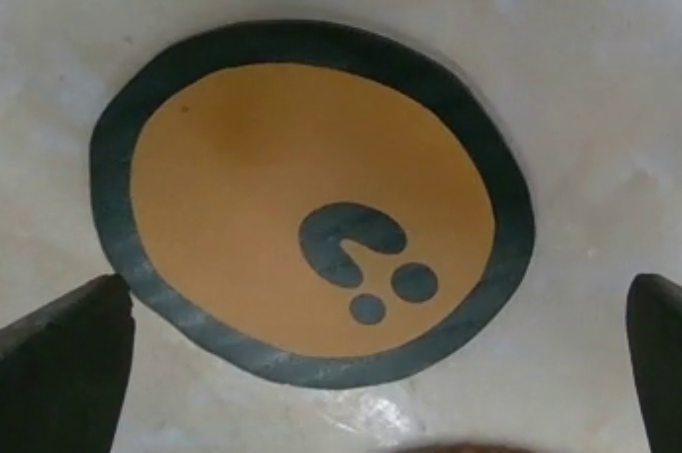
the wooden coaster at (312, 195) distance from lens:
6.9 inches
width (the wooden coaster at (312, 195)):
3.4 inches
